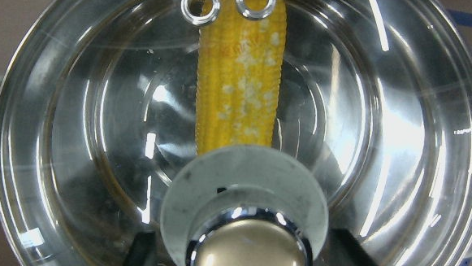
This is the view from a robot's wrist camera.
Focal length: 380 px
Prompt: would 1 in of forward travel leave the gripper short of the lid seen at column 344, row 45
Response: Yep.

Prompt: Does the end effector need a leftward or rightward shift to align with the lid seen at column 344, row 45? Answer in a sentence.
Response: Compared with the jaws, the lid seen at column 344, row 45 is off to the right.

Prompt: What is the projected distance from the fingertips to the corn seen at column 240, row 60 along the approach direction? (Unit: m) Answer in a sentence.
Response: The axial distance from the jaws to the corn seen at column 240, row 60 is 0.061 m.

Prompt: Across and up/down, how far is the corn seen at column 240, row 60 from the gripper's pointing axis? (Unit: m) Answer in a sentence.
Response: The sideways and vertical offset from the gripper's axis to the corn seen at column 240, row 60 is 0.002 m to the right and 0.080 m up.

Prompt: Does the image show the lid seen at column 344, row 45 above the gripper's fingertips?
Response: Yep.

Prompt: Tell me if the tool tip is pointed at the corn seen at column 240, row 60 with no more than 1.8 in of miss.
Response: Nope.

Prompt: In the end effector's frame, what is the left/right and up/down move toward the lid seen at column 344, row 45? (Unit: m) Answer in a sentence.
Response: To line the gripper up with the lid seen at column 344, row 45 in its own frame, it should move 0.071 m to the right and 0.091 m up.

